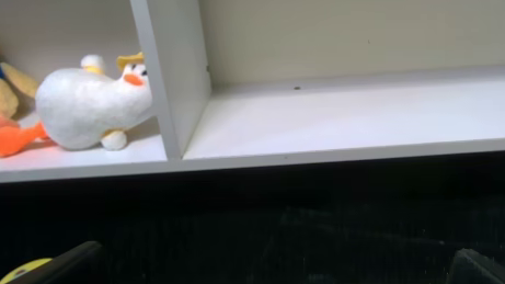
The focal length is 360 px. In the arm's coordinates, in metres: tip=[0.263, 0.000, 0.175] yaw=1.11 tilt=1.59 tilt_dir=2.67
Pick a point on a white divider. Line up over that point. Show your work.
White divider: pixel (167, 50)
Spot straight below the gripper: below the picture
Gap right in the picture ≈ -0.095 m
Gap up in the picture ≈ 0.223 m
Picture right, in the arm's axes = (cos(yaw), sin(yaw)) = (cos(1.11), sin(1.11)) = (0.445, 0.896)
Picture up, in the arm's axes = (-sin(yaw), cos(yaw)) = (-0.896, 0.445)
Move = gap right × picture right + gap up × picture up = -0.095 × (0.445, 0.896) + 0.223 × (-0.896, 0.445) = (-0.242, 0.014) m
Goal = tip + move = (0.263, 0.000) + (-0.242, 0.014) = (0.021, 0.014) m
Distance to move = √((-0.242)² + 0.014²) = 0.242 m
Lined up before the move (within 0.02 m)? 0.242 ≥ 0.02, so no
